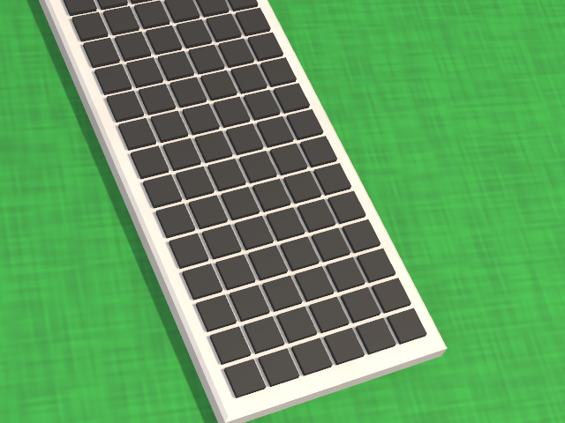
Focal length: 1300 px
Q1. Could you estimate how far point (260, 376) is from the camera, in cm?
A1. I'd estimate 65.2 cm.

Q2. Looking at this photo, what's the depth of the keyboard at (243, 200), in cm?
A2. Depth: 70.3 cm.

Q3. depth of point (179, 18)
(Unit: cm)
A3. Roughly 75.7 cm from the viewpoint.

